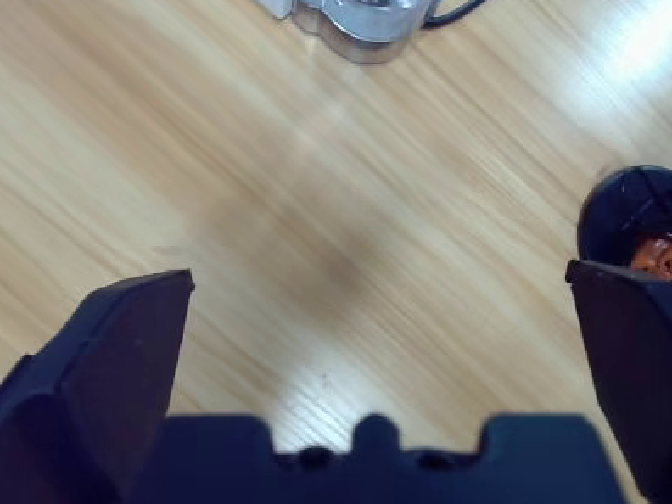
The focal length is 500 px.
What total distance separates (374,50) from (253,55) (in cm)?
7.5

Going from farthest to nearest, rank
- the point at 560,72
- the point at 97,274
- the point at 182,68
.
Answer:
the point at 560,72
the point at 182,68
the point at 97,274

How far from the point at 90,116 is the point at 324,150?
0.444 feet

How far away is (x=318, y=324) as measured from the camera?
0.996 ft

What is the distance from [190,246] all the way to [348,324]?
103 millimetres

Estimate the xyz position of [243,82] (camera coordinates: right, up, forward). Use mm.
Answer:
(-56, 103, 324)

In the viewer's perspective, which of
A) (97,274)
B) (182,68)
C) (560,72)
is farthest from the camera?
(560,72)

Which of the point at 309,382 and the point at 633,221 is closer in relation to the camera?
the point at 309,382

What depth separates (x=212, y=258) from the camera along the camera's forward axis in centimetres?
30.3

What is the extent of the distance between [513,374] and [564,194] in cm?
12.8

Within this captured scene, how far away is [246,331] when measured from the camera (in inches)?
11.72

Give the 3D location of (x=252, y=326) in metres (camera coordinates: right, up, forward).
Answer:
(-0.049, -0.044, 0.299)

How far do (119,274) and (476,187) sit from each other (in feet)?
0.737

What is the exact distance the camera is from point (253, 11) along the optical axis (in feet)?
1.093

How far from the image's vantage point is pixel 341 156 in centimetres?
32.4

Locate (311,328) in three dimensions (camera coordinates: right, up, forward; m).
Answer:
(-0.015, -0.046, 0.303)

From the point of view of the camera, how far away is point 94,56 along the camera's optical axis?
0.315 metres

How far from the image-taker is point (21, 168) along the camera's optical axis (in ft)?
0.976

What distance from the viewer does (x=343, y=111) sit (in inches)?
12.97

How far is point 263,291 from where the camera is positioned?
303 millimetres

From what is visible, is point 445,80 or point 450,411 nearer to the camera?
point 450,411

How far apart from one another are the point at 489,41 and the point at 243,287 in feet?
0.770
